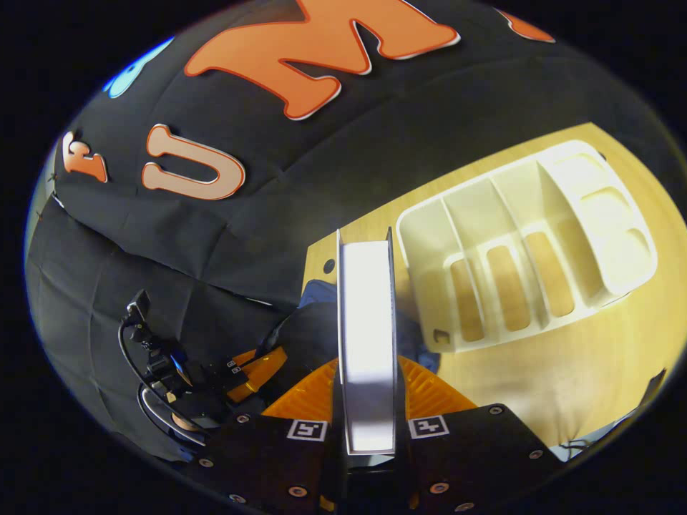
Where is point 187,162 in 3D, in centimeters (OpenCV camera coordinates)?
(-37.8, -25.7, 41.1)

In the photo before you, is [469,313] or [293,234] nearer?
[469,313]

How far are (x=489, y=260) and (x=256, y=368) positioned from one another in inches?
17.77

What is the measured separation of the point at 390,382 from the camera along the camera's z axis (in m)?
0.11

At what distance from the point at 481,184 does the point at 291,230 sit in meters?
0.61

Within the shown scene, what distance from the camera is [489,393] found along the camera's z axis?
28.0 centimetres

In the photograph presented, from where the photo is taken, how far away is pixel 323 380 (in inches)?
4.31

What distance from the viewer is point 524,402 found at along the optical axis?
8.72 inches

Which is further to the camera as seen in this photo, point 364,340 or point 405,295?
point 405,295

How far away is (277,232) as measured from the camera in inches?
29.74

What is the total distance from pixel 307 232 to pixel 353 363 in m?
0.69

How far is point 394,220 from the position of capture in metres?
0.63

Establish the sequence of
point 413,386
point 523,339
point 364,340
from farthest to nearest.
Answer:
point 523,339, point 364,340, point 413,386

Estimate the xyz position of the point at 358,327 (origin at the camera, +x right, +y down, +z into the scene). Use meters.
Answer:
(0.008, 0.044, 0.123)

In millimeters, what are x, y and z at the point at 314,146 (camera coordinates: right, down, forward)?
(-65, -265, 431)

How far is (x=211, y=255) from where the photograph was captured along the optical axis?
0.72 metres

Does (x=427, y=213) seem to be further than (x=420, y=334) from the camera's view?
No

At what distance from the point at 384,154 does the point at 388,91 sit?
178 millimetres

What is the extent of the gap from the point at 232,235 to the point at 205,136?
16.68 inches

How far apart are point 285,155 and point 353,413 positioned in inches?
20.22

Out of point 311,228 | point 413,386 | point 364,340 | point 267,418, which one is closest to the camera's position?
point 267,418

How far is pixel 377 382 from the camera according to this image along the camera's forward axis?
0.367ft

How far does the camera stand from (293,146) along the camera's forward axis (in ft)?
1.39
